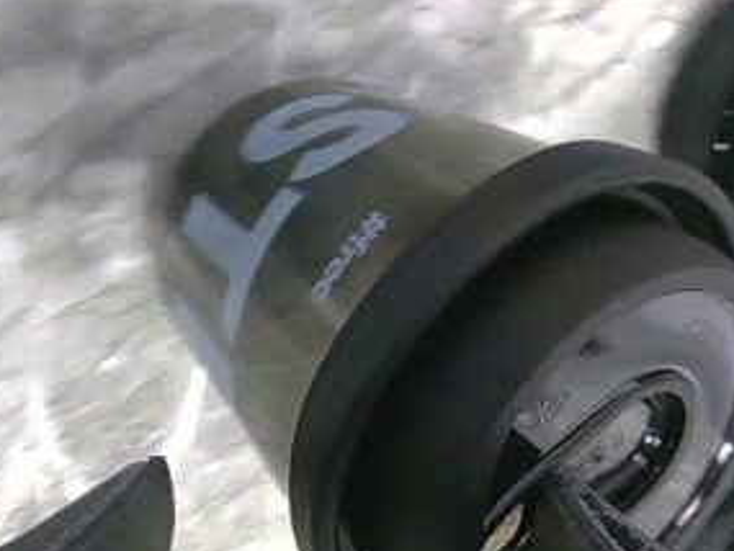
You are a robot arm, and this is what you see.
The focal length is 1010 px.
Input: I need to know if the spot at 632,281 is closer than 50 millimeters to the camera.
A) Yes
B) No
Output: B
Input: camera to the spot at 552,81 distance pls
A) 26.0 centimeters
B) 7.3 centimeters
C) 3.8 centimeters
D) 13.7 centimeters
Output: A
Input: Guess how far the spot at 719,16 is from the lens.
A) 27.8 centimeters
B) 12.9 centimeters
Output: A
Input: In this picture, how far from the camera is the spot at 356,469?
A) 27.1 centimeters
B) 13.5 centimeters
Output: B
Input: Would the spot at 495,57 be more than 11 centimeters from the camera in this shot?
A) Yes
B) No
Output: A
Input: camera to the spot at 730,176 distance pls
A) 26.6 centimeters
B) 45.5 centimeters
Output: A
